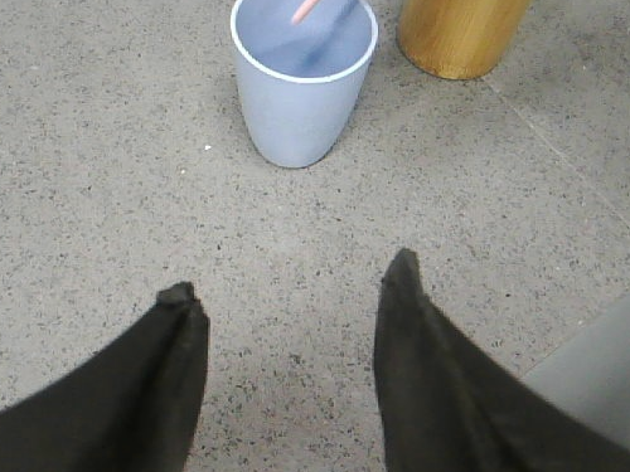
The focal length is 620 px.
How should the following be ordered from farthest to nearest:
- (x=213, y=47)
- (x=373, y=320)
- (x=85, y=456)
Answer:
(x=213, y=47) > (x=373, y=320) > (x=85, y=456)

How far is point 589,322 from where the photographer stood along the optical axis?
38.0 cm

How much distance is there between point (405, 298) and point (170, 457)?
0.05 m

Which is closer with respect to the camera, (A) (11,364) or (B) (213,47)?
(A) (11,364)

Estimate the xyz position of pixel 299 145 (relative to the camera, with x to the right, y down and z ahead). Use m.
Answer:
(-0.009, -0.055, 0.368)

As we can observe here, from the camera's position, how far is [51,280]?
0.36 m

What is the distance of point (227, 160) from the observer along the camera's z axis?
1.325ft

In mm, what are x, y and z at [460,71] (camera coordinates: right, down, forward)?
(105, -119, 440)

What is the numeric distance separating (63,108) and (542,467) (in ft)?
1.34

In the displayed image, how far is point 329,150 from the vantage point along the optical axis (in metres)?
0.41

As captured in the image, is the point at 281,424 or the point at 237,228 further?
the point at 237,228

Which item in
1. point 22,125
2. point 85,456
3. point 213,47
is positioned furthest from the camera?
point 213,47

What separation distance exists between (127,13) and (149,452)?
431 millimetres

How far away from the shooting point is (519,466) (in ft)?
0.23

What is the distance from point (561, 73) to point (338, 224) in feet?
0.72

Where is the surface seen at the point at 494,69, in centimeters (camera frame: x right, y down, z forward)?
(13.5, -12.5, 46.0)

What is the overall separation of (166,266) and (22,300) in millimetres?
81

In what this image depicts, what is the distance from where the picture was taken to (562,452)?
7.1cm

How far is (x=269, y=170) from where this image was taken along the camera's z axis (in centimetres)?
40.4

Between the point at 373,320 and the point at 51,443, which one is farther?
the point at 373,320

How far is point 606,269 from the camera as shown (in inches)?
15.57

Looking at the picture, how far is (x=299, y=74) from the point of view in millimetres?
401
